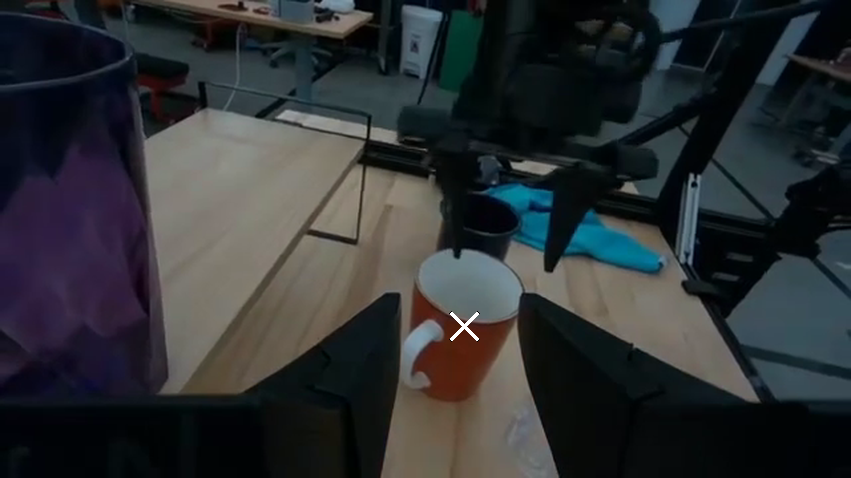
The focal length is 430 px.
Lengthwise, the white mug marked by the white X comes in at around 14.3 cm.
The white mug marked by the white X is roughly 8.3 cm across.
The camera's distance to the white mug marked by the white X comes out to 34.1 cm.
